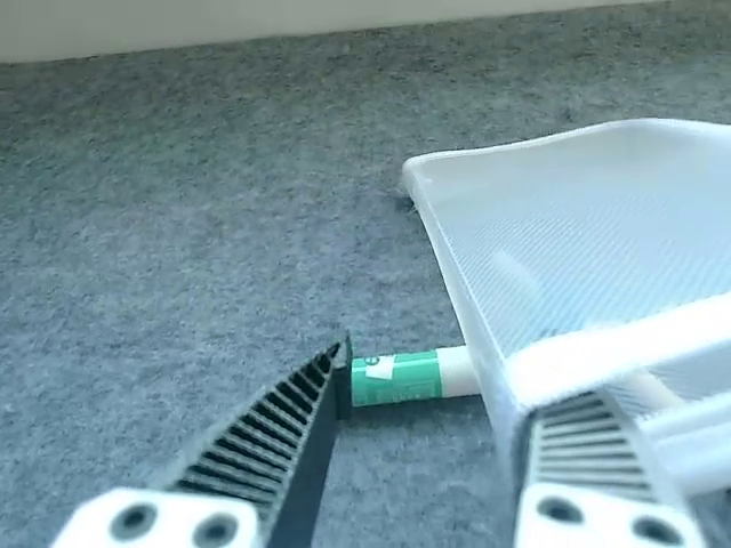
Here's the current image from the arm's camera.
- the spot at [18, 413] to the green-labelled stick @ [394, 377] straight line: 17.3 centimeters
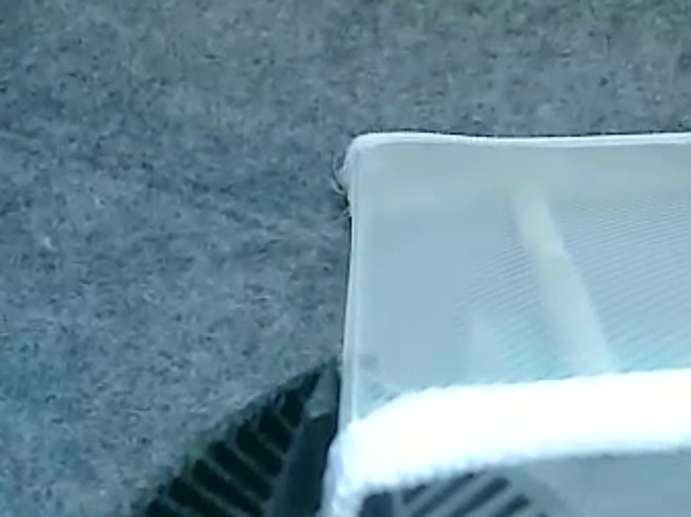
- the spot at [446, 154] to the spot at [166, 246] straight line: 9.4 centimeters
